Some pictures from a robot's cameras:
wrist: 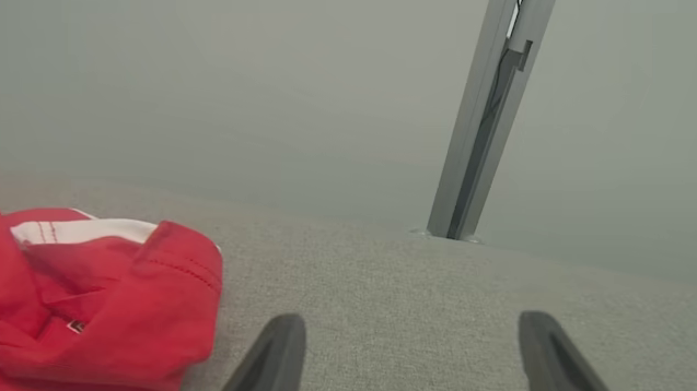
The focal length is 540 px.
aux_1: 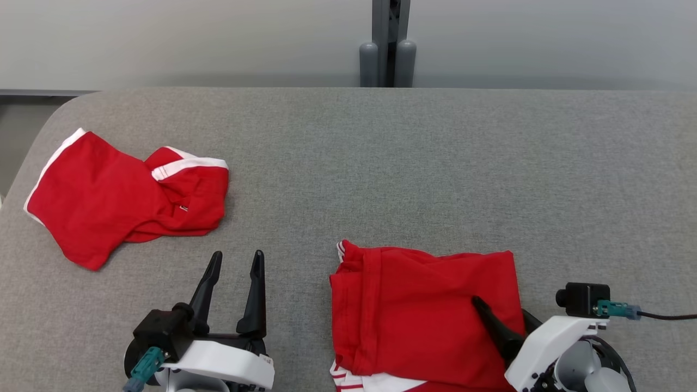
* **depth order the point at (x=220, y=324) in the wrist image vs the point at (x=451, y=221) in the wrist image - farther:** point at (x=451, y=221) in the wrist image
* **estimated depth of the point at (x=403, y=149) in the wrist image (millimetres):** 703
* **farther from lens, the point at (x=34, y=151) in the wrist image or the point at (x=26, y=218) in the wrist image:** point at (x=34, y=151) in the wrist image
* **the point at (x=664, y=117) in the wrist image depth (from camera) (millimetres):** 667
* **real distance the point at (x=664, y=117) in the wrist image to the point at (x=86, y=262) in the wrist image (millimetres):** 679
